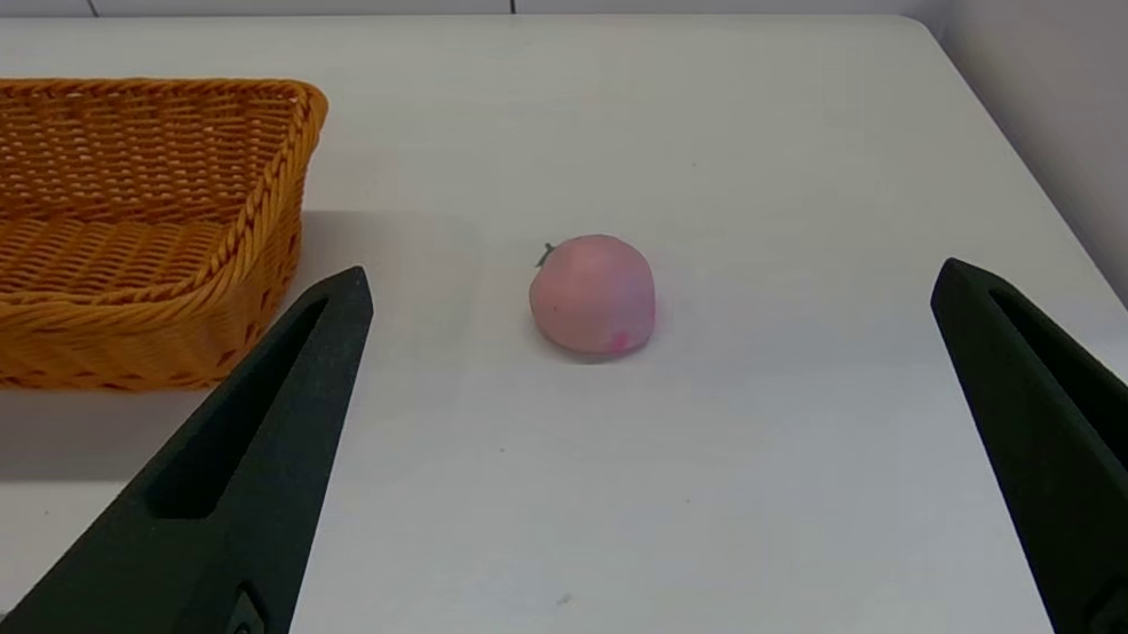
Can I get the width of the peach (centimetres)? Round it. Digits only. 6
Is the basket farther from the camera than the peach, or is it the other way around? basket
